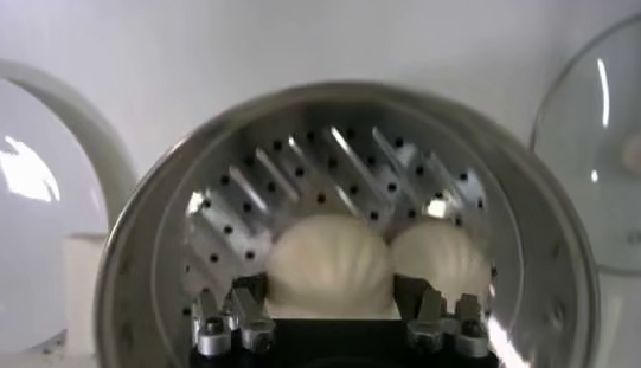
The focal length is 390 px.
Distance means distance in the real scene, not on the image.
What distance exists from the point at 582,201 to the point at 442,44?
238 mm

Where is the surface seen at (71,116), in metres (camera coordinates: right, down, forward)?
(-0.269, -0.073, 0.411)

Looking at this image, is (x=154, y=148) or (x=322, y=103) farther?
(x=154, y=148)

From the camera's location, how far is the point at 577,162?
0.43 metres

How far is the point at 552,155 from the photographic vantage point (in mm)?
432

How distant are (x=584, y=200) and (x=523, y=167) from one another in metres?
0.30

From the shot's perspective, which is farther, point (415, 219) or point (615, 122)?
point (615, 122)

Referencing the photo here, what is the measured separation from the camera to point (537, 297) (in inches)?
10.94

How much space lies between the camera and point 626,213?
1.460 feet

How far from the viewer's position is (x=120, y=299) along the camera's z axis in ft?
0.78

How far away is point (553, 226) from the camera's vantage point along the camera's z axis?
9.35 inches

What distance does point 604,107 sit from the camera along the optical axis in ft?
1.39

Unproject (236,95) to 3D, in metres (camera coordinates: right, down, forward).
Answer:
(-0.090, -0.094, 0.413)

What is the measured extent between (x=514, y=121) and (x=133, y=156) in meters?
0.42

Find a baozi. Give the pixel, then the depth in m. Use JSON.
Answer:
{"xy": [331, 262], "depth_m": 0.226}

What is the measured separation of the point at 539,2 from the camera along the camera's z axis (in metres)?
0.41

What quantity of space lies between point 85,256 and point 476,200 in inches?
10.59

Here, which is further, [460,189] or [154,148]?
[154,148]
